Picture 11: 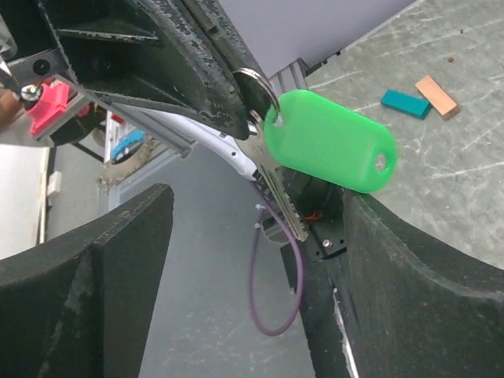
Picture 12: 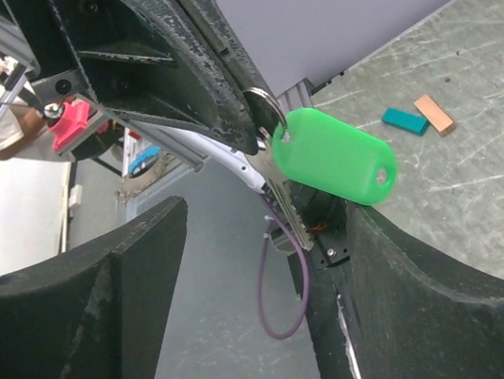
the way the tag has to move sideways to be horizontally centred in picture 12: left.
